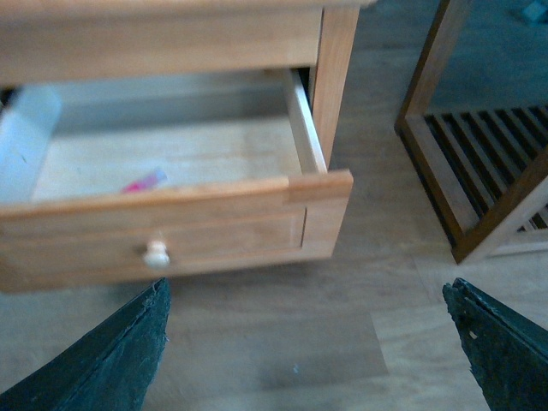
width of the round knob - 2.3 cm
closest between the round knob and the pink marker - The round knob
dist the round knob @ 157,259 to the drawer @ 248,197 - 11.7 cm
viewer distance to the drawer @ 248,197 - 30.0 cm
